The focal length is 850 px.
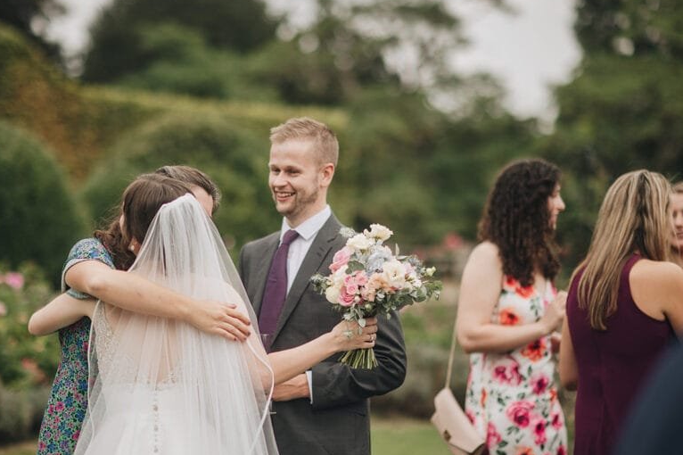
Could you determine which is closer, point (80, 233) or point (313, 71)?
point (80, 233)

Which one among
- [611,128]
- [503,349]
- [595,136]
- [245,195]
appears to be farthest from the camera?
[611,128]

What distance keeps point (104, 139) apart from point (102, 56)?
17.5 metres

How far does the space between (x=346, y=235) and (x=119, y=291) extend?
891 mm

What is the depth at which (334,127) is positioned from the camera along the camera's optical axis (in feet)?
63.9

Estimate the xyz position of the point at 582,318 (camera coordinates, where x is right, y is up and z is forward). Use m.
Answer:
(1.03, -0.39, 3.68)

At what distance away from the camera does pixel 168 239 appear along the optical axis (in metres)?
3.13

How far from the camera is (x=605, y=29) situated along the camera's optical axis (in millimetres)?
27214

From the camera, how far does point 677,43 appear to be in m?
20.1

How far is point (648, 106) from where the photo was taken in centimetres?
2081

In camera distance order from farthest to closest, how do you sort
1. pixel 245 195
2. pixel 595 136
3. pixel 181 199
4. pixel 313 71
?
pixel 313 71
pixel 595 136
pixel 245 195
pixel 181 199

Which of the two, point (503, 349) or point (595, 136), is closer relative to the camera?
point (503, 349)

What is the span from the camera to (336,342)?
10.5 feet

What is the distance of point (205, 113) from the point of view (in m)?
14.1

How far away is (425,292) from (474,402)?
5.03ft

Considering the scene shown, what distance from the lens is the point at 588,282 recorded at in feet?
11.9

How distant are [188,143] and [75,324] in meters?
10.3

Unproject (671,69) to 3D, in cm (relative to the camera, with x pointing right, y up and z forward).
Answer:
(772, 370, 2037)

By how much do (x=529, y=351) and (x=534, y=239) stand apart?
0.57 m

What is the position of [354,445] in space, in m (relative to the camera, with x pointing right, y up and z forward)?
(0.05, -0.87, 3.40)

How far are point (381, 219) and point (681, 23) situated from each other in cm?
1050

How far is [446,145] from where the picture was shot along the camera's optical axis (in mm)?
28102

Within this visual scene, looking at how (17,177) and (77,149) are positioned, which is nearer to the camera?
(17,177)
